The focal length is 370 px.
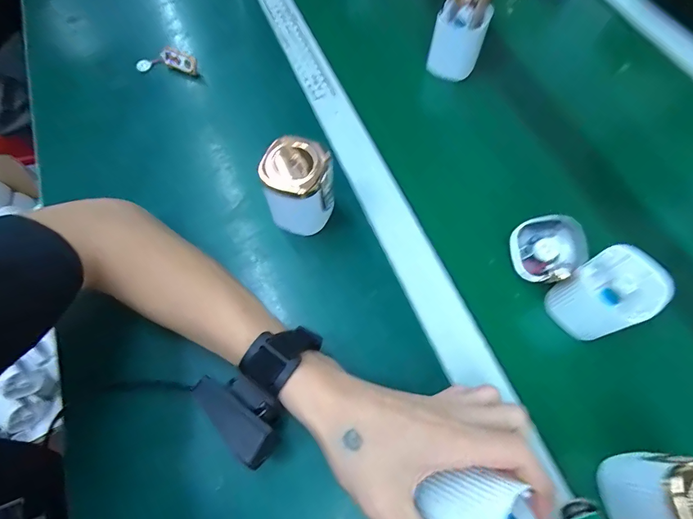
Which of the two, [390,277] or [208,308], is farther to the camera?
[390,277]

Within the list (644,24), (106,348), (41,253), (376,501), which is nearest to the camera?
(376,501)

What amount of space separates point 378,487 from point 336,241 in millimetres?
212

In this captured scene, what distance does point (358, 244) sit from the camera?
1.181 feet

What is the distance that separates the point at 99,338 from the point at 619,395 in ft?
1.49

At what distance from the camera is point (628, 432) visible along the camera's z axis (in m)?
0.34

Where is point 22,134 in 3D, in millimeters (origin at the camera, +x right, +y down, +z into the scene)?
(-632, -245, 730)

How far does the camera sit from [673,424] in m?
0.33

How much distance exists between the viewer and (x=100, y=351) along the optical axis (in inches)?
11.49

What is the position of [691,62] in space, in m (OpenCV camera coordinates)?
(0.471, -0.270, 0.510)

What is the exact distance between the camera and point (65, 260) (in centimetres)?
25.0

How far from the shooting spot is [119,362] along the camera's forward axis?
0.29m

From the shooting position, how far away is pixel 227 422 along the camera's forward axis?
0.871 feet

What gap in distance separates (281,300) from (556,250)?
0.810ft

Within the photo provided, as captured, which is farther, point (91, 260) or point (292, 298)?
point (292, 298)

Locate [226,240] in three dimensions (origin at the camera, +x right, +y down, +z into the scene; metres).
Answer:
(-0.114, -0.018, 0.355)

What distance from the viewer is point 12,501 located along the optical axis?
24.7cm

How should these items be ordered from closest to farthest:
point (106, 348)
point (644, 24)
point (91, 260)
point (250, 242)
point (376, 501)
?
point (376, 501) → point (91, 260) → point (106, 348) → point (250, 242) → point (644, 24)

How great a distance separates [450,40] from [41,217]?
0.43 m

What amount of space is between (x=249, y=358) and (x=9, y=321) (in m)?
0.15

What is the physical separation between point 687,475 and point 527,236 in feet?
0.64

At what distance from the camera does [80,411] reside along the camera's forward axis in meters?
0.28

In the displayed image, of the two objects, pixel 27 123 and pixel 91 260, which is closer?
pixel 91 260
